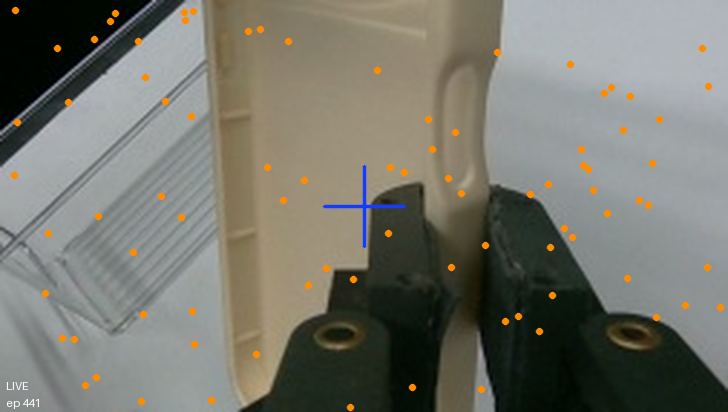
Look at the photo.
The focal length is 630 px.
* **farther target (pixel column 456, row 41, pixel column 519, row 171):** pixel column 519, row 171
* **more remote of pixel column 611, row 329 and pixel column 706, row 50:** pixel column 706, row 50
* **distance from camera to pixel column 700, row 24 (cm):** 27
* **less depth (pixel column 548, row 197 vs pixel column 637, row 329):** pixel column 637, row 329
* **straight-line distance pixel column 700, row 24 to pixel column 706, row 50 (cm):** 2
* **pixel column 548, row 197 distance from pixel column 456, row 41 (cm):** 19
